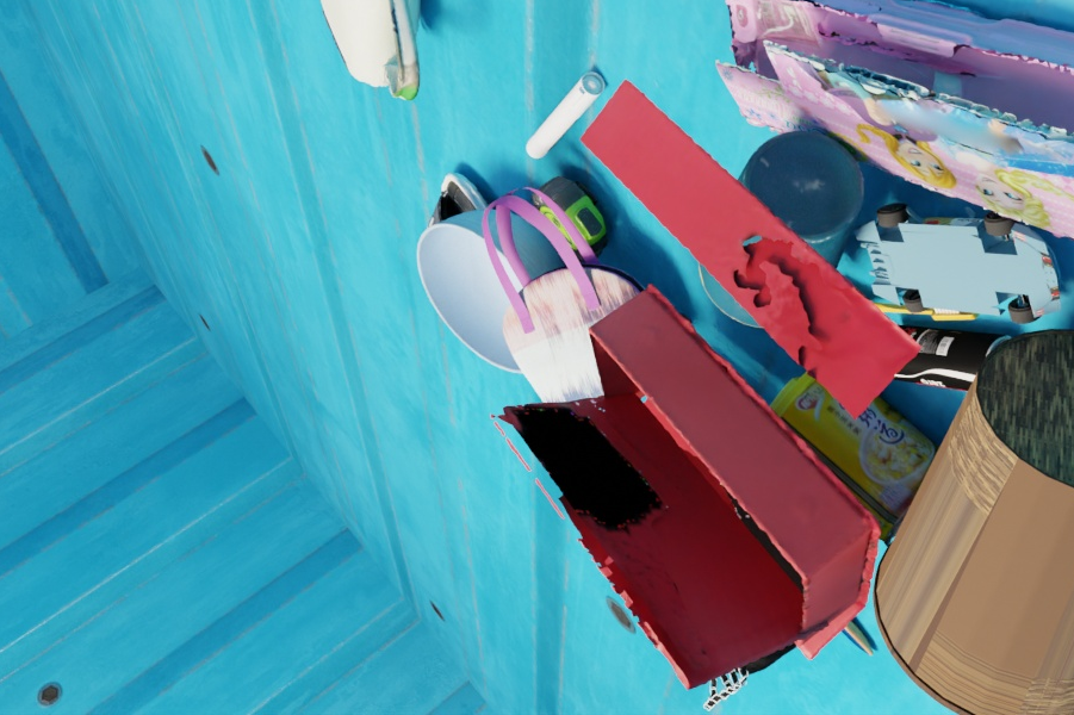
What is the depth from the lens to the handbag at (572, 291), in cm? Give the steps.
Edge pixels: (533, 188), (578, 401)
True size parallel to the image plane ~ 16.3 cm
Apparent size = sqrt((578 - 533)**2 + (401 - 188)**2) = 218 px
Focal length ~ 1090 px
Depth = focal length * true size / apparent size = 1090 * 16.3 / 218 = 81.5 cm
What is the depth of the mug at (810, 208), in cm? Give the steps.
Edge pixels: (826, 134), (743, 323)
True size parallel to the image plane ~ 10.9 cm
Apparent size = sqrt((826 - 743)**2 + (323 - 134)**2) = 206 px
Depth = focal length * true size / apparent size = 1090 * 10.9 / 206 = 57.7 cm
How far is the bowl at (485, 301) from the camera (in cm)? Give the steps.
Edge pixels: (525, 220), (469, 350)
True size parallel to the image plane ~ 12.1 cm
Apparent size = sqrt((525 - 469)**2 + (350 - 220)**2) = 142 px
Depth = focal length * true size / apparent size = 1090 * 12.1 / 142 = 92.9 cm
